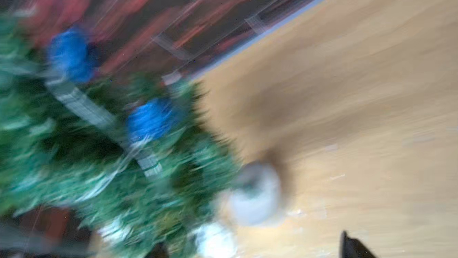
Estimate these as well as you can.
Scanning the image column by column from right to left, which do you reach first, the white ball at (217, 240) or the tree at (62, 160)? the white ball
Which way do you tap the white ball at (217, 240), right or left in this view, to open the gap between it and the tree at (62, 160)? right
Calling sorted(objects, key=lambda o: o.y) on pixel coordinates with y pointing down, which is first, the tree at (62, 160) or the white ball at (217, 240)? the tree
